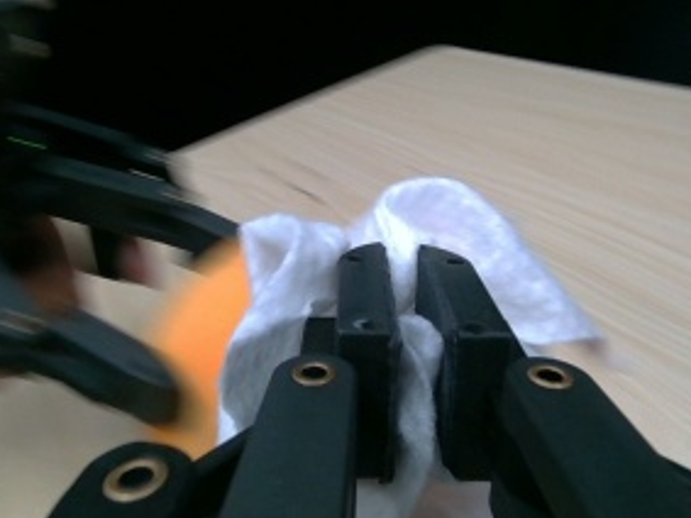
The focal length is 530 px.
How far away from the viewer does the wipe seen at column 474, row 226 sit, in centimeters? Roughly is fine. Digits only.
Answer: 11
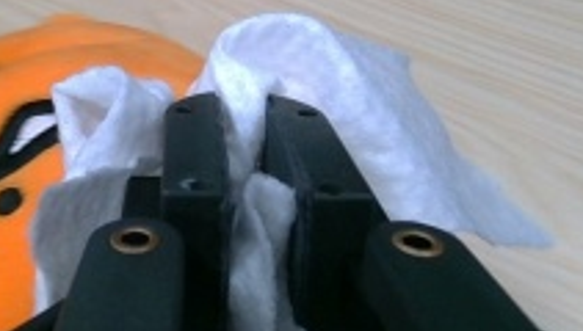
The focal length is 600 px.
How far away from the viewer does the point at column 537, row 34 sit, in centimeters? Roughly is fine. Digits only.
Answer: 27
